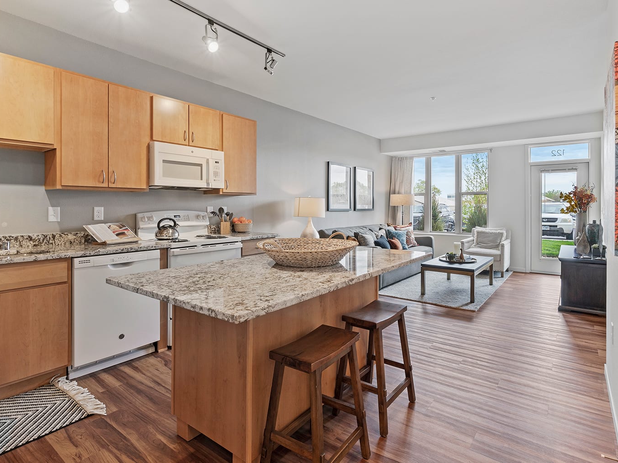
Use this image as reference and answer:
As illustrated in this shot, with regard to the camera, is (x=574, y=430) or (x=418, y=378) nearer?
(x=574, y=430)

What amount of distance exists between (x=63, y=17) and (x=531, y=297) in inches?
224

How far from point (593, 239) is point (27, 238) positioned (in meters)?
5.69

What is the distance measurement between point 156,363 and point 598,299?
4512mm

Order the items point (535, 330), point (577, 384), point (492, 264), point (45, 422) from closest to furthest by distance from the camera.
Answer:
point (45, 422) < point (577, 384) < point (535, 330) < point (492, 264)

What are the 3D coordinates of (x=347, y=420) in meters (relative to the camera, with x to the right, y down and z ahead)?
(0.22, 1.06, 2.03)

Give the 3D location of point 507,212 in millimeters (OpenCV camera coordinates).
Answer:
(3672, -350, 6697)

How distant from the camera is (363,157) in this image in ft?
22.5

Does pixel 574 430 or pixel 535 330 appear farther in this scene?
pixel 535 330

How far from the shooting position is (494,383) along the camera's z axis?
2454 millimetres

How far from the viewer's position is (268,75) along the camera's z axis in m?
3.79

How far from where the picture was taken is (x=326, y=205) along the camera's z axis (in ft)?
19.4

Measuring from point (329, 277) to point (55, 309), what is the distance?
1974 mm

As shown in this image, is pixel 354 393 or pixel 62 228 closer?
pixel 354 393

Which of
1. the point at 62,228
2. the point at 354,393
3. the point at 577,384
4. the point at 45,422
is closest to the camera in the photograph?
the point at 354,393

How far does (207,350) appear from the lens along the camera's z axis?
164cm

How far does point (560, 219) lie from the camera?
6.32 meters

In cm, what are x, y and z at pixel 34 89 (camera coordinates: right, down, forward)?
(-188, -98, 246)

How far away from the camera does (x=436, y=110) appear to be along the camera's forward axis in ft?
16.9

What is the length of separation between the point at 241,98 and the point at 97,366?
3.18 metres

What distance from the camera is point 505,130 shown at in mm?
5987

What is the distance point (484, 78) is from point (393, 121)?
6.68 ft

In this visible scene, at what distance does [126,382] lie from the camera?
250 centimetres
